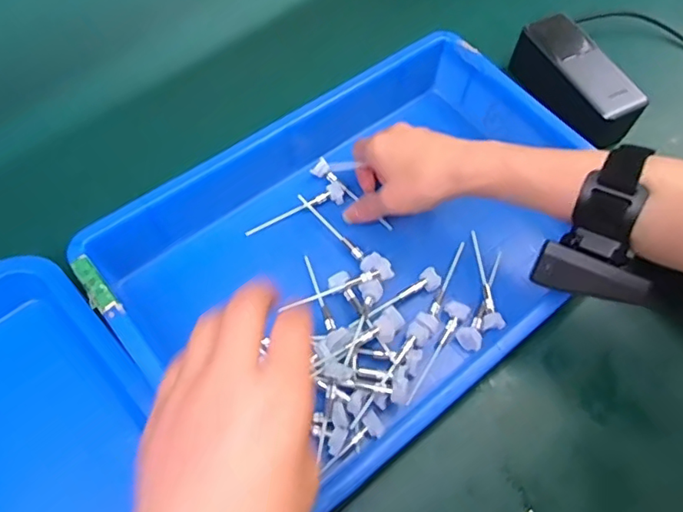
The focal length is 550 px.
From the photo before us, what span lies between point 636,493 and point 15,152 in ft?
2.182

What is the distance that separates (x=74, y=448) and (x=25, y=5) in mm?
471

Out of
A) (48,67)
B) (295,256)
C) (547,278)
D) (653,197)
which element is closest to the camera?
(653,197)

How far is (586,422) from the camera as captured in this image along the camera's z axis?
0.391 meters

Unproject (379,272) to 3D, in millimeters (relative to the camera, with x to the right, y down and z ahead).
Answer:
(28, 12, 411)

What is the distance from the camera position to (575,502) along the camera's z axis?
0.365 metres

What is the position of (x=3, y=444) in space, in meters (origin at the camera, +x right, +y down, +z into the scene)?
(-0.289, 0.162, 0.485)

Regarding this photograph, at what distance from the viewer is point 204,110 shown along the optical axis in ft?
2.372

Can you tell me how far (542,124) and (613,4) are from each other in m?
0.287

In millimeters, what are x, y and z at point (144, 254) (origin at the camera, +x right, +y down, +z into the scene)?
(-143, -1, 406)

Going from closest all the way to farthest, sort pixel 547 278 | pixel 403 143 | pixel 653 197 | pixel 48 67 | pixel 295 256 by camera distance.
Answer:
pixel 653 197 → pixel 547 278 → pixel 403 143 → pixel 295 256 → pixel 48 67

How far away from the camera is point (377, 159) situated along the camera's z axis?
40.9 centimetres

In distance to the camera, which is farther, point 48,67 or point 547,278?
point 48,67

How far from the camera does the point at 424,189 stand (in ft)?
1.265

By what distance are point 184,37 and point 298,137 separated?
1.086ft

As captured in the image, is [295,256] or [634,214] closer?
[634,214]

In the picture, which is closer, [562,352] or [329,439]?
[329,439]

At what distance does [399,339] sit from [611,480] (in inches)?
6.81

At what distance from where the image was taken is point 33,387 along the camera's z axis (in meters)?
0.526

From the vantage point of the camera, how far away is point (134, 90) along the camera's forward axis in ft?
2.242

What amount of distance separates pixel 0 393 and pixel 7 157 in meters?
0.257

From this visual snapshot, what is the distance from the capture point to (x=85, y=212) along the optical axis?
0.660 m

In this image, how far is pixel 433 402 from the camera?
33.8 centimetres
